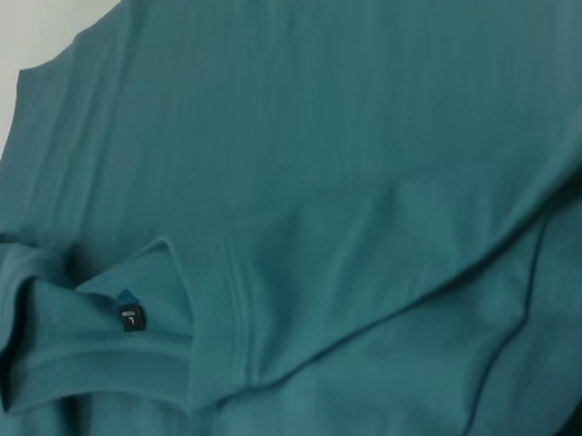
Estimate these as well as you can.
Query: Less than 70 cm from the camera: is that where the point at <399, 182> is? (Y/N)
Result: Y
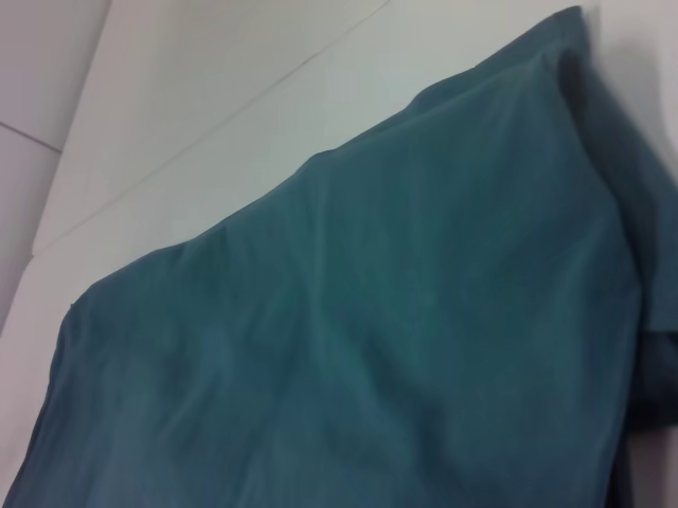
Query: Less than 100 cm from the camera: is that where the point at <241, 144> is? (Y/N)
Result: Y
